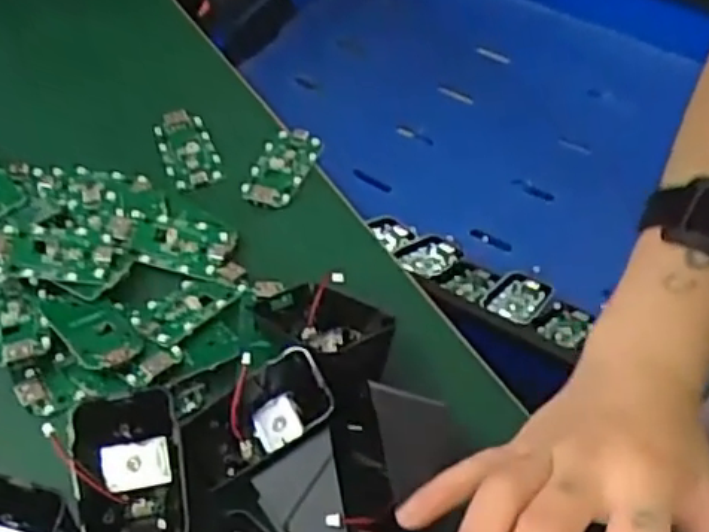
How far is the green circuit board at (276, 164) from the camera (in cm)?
48.4
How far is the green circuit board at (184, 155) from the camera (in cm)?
49.5
